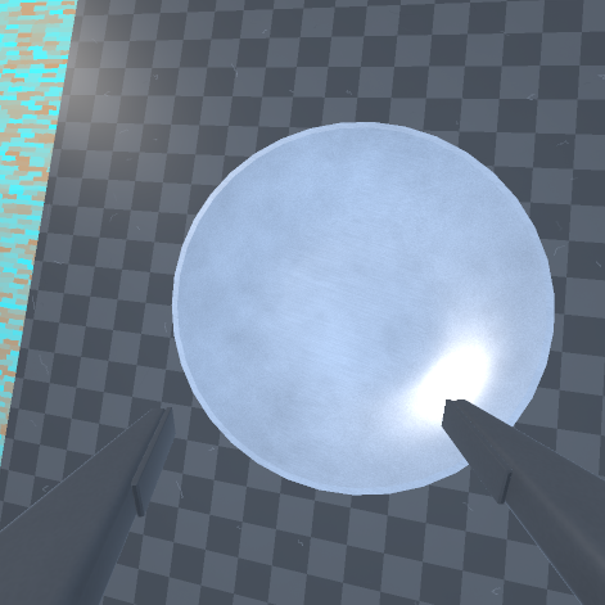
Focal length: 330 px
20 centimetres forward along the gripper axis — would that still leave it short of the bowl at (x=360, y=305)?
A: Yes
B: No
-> B: No
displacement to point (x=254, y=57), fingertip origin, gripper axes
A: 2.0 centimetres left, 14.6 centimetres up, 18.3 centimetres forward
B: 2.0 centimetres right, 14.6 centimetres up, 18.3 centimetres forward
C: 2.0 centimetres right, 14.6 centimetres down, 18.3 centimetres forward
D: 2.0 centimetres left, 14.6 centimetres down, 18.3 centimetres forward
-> A: 2.0 centimetres left, 14.6 centimetres up, 18.3 centimetres forward
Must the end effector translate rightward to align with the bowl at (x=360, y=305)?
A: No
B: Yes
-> B: Yes
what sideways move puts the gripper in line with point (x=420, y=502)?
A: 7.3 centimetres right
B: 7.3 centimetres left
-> A: 7.3 centimetres right
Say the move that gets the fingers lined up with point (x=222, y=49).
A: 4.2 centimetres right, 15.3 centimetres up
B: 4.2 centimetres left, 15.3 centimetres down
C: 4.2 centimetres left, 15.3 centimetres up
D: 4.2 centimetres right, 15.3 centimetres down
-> C: 4.2 centimetres left, 15.3 centimetres up
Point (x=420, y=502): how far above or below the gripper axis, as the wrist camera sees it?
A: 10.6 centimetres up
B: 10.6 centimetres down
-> B: 10.6 centimetres down
